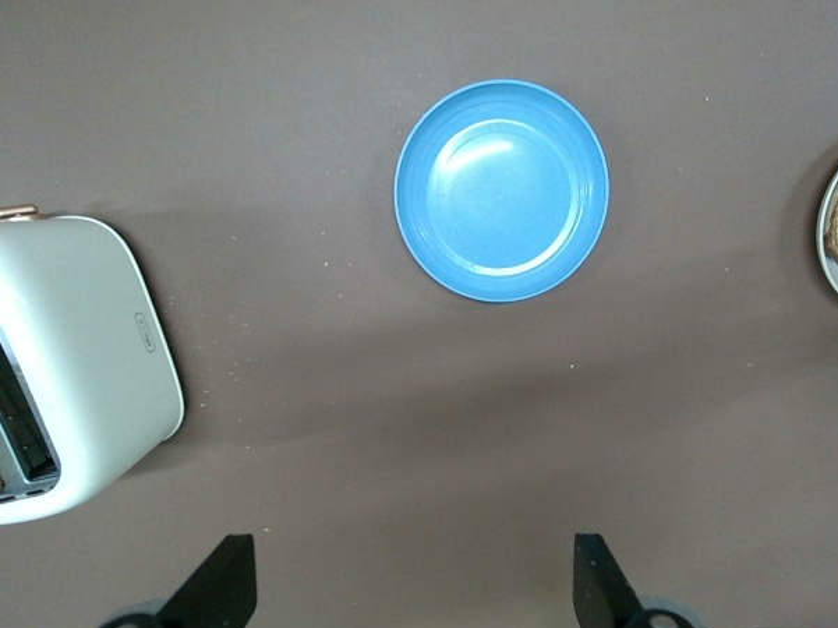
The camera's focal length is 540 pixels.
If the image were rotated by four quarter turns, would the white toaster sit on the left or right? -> left
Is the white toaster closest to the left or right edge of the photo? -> left
